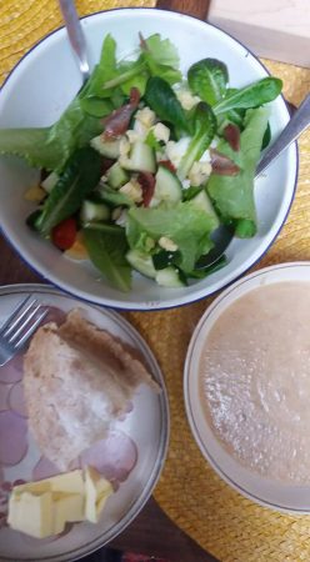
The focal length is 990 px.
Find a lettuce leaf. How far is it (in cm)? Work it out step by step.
Pixel: (241, 182)
Edges: (236, 235), (255, 109)
Apparent span = √((255 - 236)² + (235 - 109)²) = 127 px
Real span ≈ 9.0 cm
Depth = focal length × real span / apparent span = 990 × 9.0 / 127 = 70.2 cm
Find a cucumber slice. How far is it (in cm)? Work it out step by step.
Pixel: (166, 189)
Edges: (165, 205), (166, 167)
Apparent span = √((166 - 165)² + (205 - 167)²) = 38 px
Real span ≈ 2.6 cm
Depth = focal length × real span / apparent span = 990 × 2.6 / 38 = 67.7 cm
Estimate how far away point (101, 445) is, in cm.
77.4
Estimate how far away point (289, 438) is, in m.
0.78
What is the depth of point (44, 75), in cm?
71.4
